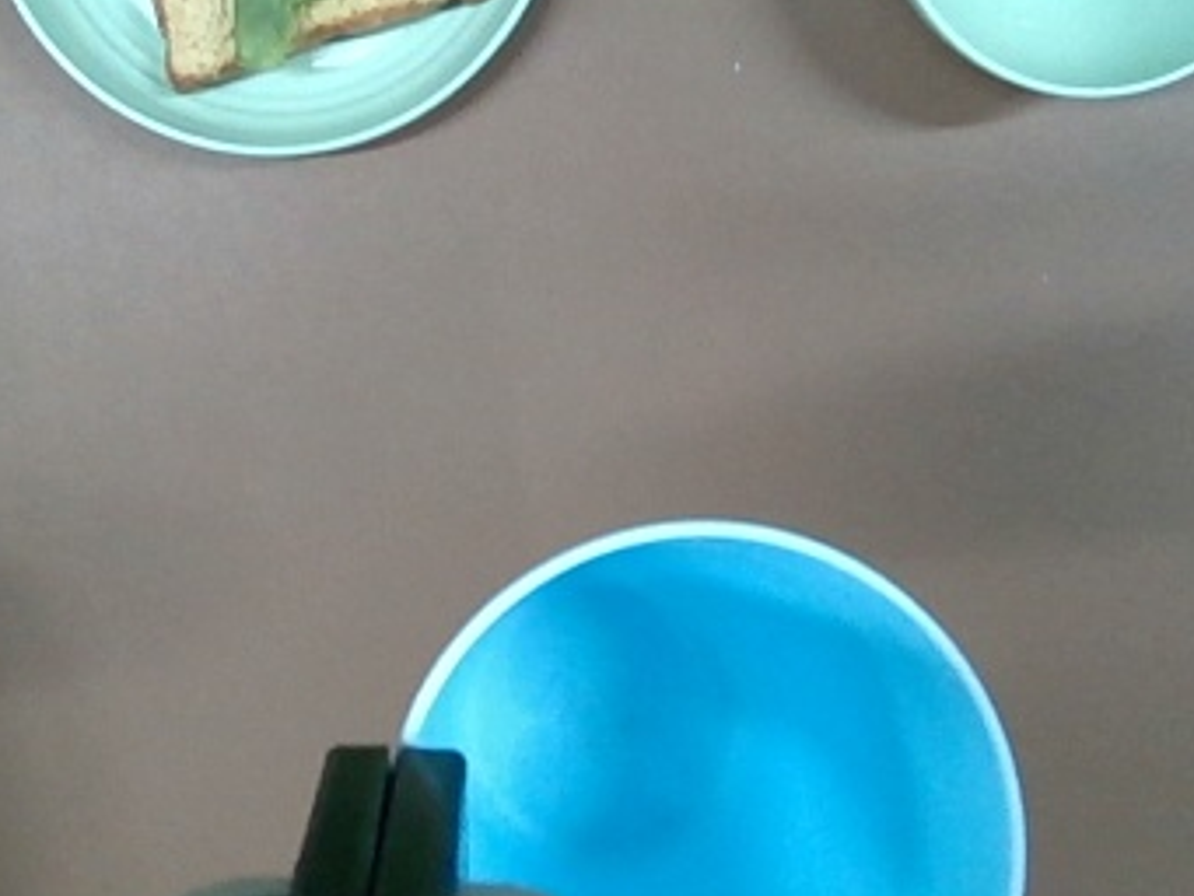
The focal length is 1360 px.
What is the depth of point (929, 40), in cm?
47.7
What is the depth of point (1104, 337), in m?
0.490
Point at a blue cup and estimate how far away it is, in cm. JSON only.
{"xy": [712, 722], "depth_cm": 21.7}
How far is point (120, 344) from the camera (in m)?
0.498
